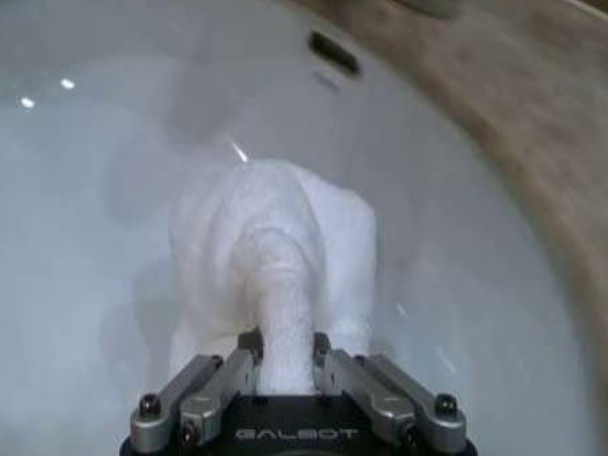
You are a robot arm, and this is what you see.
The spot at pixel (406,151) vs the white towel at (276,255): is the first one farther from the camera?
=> Yes
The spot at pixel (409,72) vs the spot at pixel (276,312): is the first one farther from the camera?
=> Yes
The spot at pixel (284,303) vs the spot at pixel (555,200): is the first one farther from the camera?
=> No
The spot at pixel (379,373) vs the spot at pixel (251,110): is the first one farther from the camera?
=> No
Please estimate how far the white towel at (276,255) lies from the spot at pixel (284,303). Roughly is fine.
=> 0.02 m
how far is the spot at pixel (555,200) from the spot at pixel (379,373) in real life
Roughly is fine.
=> 0.17 m
